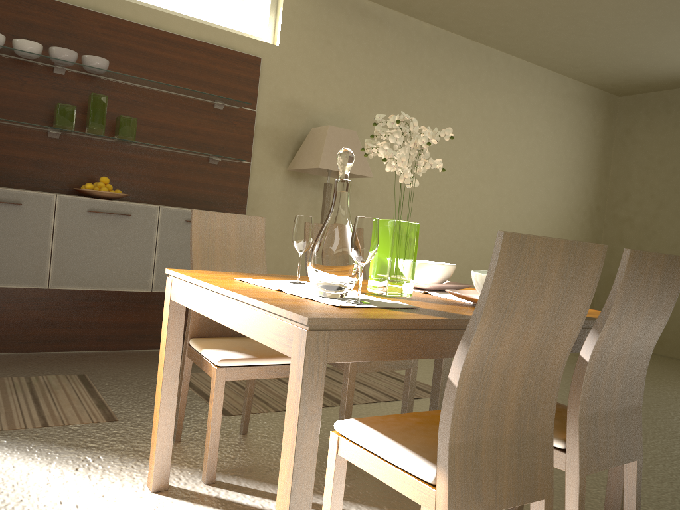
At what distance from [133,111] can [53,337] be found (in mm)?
1603

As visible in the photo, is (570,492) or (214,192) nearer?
(570,492)

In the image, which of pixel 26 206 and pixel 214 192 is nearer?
pixel 26 206

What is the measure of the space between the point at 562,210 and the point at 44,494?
20.0 feet

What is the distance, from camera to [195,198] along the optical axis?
170 inches

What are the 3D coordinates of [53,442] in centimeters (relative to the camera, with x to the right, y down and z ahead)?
(-118, 77, 242)

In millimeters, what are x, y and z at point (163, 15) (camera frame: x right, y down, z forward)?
(-1236, -1678, 4129)

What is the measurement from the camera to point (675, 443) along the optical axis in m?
3.31

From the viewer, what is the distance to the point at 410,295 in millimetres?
1964

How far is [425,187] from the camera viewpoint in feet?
18.4

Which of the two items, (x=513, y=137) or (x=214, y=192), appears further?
(x=513, y=137)

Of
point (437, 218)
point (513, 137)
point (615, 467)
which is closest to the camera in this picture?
point (615, 467)

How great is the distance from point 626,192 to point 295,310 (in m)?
6.74

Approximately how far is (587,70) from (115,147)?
4.93 m

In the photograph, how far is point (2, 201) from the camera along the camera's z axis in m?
3.35

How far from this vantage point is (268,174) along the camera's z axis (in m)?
4.68

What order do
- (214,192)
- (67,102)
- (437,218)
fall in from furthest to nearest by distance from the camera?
(437,218)
(214,192)
(67,102)

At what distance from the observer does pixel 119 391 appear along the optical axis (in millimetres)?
3202

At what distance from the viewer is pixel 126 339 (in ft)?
13.6

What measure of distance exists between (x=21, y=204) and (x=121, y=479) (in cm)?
195

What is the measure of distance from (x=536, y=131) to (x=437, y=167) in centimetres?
489

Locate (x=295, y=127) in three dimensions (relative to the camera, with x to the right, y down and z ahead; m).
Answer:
(-0.36, -1.03, 4.78)

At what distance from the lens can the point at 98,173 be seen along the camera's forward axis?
3.94m
